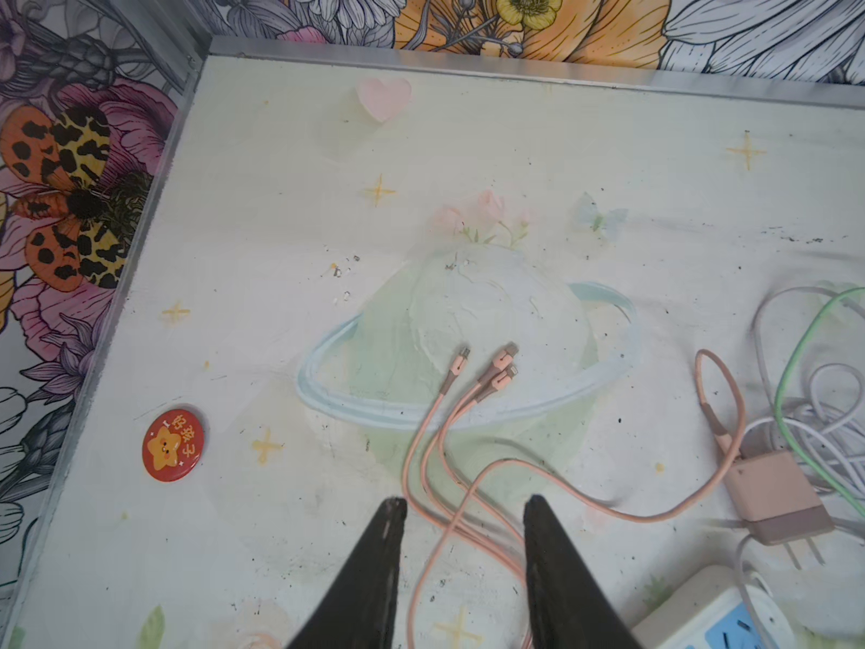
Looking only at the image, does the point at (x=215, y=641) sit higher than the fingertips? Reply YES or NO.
NO.

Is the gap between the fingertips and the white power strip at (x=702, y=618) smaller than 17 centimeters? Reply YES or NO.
NO.

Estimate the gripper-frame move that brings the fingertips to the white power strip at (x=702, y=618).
Right: 14.7 centimeters, down: 16.8 centimeters, forward: 5.8 centimeters.

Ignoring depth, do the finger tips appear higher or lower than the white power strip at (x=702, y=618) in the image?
Higher.

